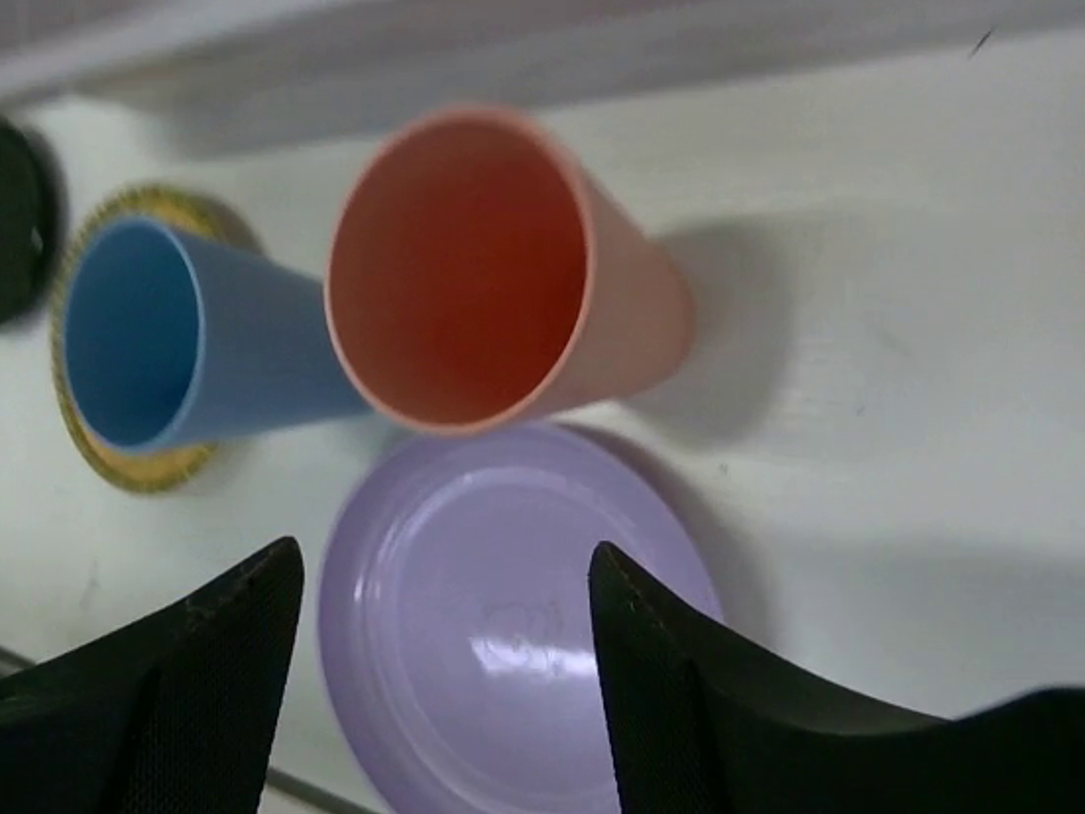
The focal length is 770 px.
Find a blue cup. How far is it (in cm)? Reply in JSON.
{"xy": [230, 356], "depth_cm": 27.2}
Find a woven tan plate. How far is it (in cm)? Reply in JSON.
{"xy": [162, 472], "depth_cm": 44.5}
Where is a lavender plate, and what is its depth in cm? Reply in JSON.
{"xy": [458, 659], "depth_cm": 36.3}
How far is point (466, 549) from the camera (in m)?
0.357
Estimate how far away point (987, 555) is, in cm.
25.0
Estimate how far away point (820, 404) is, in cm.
27.4
